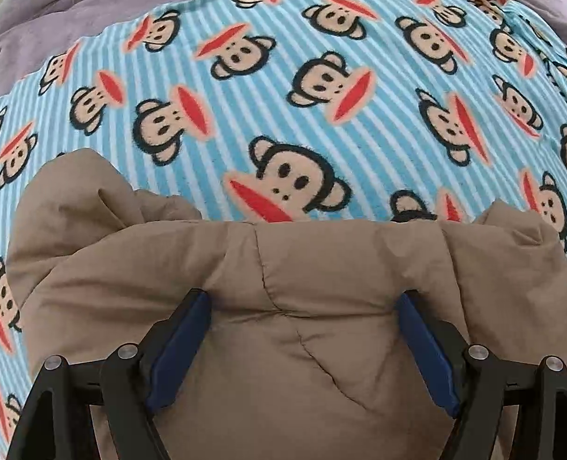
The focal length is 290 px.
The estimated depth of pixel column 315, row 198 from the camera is 7.6 in.
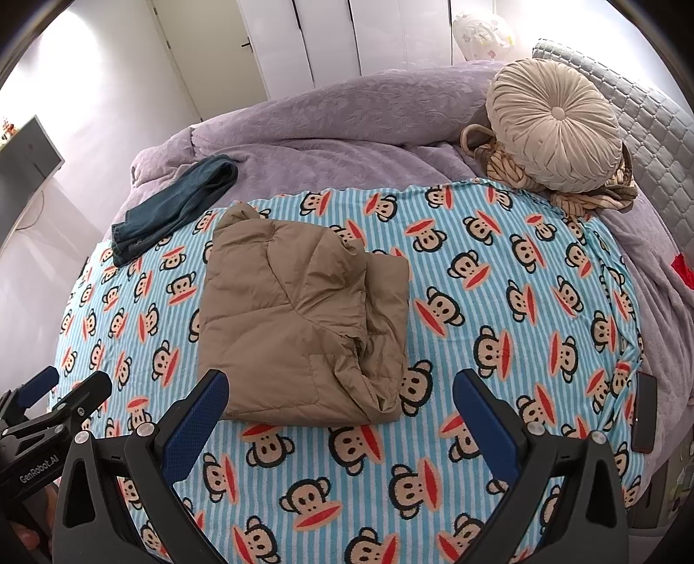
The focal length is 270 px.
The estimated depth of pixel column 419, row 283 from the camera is 17.2 in.
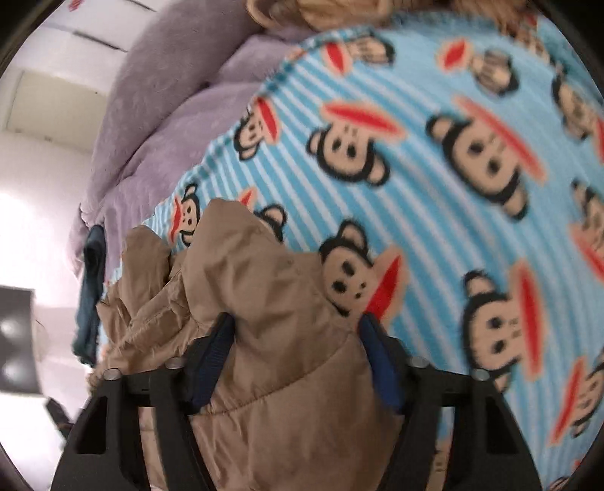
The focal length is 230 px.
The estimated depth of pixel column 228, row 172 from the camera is 9.5 in.
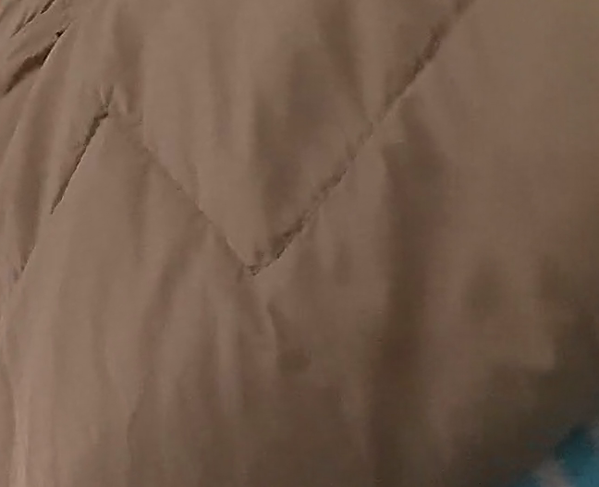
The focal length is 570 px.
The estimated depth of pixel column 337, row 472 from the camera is 3.6 in.
